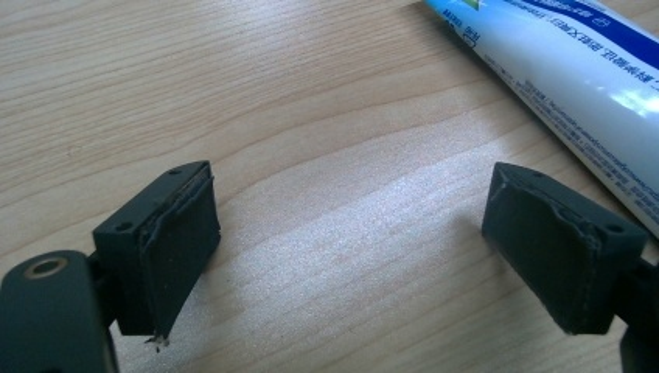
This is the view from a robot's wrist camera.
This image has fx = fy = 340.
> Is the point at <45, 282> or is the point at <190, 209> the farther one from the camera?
The point at <190, 209>.
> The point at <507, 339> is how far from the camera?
Approximately 9.3 centimetres.
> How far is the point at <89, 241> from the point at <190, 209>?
Approximately 5.0 centimetres.
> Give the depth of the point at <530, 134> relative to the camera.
Approximately 12.1 centimetres.
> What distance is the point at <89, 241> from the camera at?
Approximately 10.2 centimetres.
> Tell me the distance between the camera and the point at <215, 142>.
Approximately 11.7 centimetres.
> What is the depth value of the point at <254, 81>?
Approximately 12.8 centimetres.
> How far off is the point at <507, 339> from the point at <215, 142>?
Approximately 10.9 centimetres.
